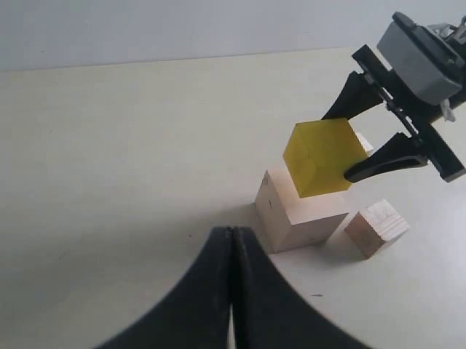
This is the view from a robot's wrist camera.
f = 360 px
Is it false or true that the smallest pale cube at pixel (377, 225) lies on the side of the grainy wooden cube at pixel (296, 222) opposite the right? false
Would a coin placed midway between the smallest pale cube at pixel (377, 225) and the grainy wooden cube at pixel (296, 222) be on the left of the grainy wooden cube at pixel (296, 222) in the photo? no
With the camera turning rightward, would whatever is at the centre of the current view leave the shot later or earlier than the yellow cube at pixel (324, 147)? earlier
